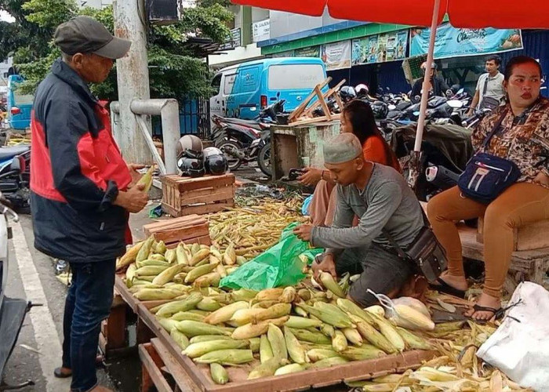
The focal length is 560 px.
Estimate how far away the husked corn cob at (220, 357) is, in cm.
282.4
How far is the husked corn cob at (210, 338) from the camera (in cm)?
301.2
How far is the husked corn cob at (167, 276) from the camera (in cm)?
395.7
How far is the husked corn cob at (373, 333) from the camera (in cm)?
302.5
